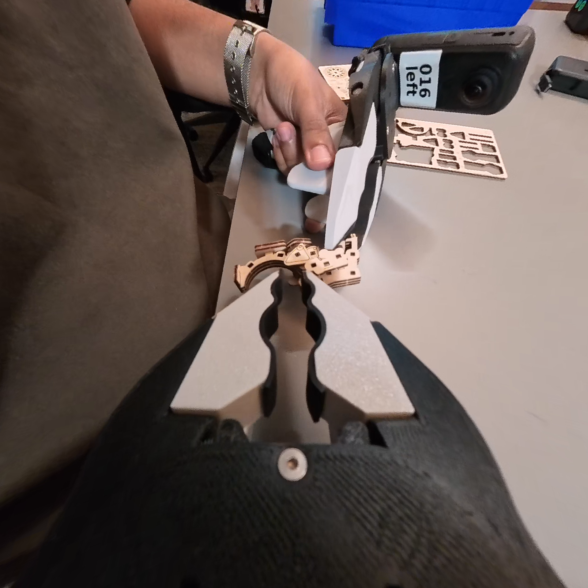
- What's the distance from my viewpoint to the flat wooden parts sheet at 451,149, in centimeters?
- 28.4 centimeters
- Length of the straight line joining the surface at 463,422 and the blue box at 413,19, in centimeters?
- 55.7 centimeters
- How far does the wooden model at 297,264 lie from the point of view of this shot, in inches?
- 6.1 inches
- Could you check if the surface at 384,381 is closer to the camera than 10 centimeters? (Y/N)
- Y
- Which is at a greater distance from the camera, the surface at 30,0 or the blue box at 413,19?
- the blue box at 413,19
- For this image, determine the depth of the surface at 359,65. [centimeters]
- 19.0 centimeters
